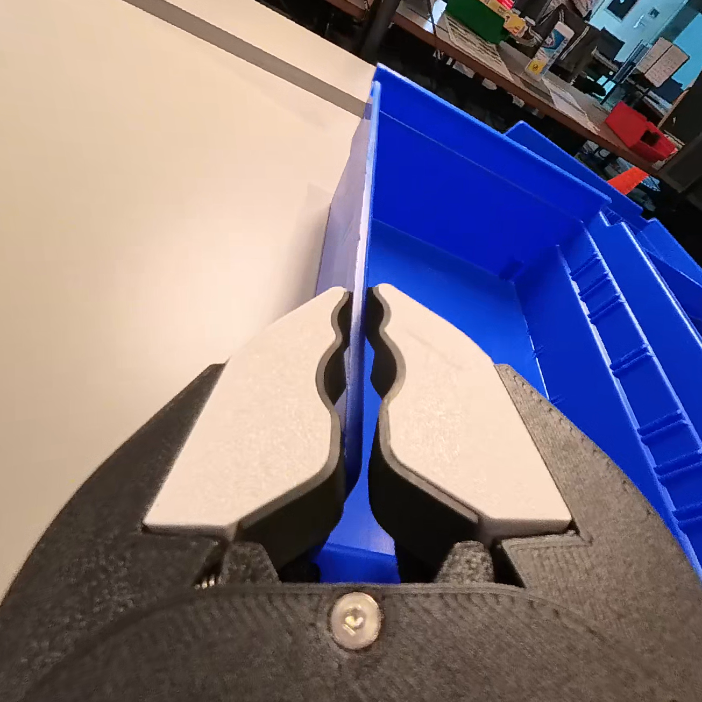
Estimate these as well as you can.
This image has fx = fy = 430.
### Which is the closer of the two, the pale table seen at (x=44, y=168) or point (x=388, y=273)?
The pale table seen at (x=44, y=168) is in front.

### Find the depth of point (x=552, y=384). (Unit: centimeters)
About 30.9 cm from the camera.

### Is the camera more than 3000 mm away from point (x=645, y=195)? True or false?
False.

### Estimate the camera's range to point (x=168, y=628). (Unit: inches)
Maybe 2.1 in.

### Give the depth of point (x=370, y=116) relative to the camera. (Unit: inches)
8.6 in from the camera.

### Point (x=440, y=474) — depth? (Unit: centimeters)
7.2 cm, roughly.

